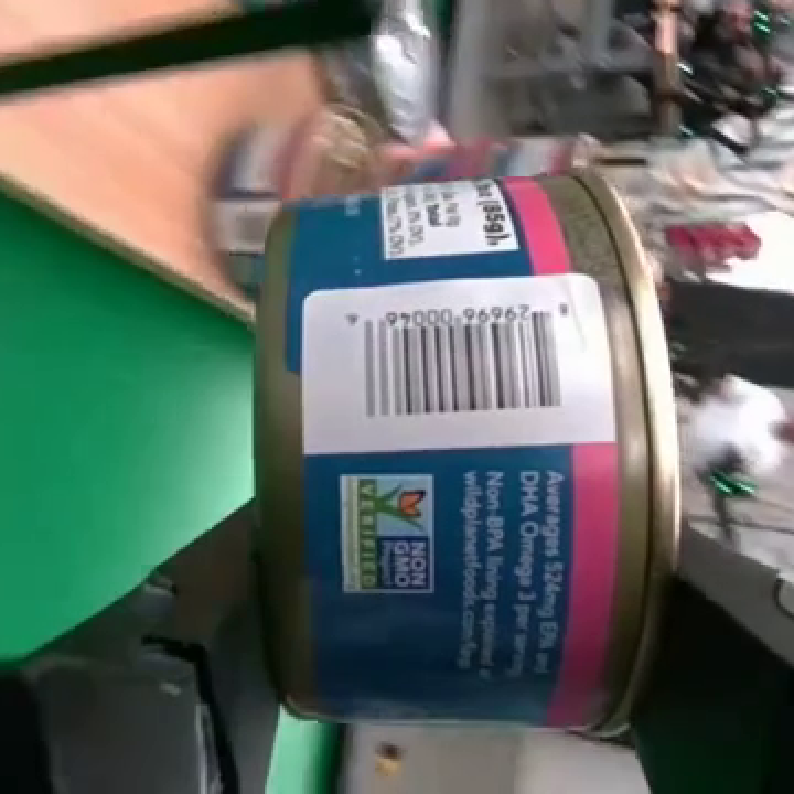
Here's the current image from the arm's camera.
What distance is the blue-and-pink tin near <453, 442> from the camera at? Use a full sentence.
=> From where the picture was taken, the blue-and-pink tin near <453, 442> is about 7.4 cm away.
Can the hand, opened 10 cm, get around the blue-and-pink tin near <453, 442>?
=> yep
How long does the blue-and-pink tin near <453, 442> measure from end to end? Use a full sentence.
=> Based on the photo, the length of the blue-and-pink tin near <453, 442> is estimated at 6.7 cm.
